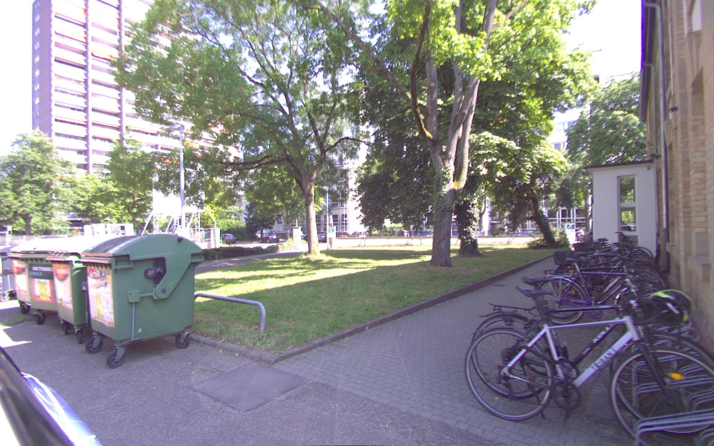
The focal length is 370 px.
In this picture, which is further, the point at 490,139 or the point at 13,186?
the point at 13,186

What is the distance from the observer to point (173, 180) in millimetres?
14666

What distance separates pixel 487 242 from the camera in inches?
1123

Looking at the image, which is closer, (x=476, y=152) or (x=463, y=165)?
(x=463, y=165)

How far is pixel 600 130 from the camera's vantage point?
33.3m

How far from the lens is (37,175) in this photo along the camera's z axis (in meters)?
40.0

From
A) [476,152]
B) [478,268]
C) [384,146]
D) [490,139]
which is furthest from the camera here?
[384,146]

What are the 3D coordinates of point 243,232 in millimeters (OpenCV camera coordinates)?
(-17359, 1687, 59608)

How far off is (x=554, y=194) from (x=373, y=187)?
10413mm

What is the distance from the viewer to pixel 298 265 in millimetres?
15415

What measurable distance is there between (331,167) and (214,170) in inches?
363

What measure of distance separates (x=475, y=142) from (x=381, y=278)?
771cm

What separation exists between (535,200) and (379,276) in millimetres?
16580

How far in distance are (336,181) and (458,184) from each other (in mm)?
13104

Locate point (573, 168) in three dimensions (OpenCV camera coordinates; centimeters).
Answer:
(1287, -302, 2148)

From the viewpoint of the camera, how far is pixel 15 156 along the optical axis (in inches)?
1483

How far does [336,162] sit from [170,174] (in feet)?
37.1

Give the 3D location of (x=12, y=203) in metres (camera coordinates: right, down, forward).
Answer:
(-34.22, -1.75, 37.41)

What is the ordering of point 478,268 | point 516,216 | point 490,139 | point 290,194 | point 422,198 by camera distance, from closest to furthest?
point 478,268
point 490,139
point 422,198
point 516,216
point 290,194

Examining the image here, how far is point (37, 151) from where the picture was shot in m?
41.3

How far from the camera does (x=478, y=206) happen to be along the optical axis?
17.7 m

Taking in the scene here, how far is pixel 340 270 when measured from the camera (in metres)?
12.2
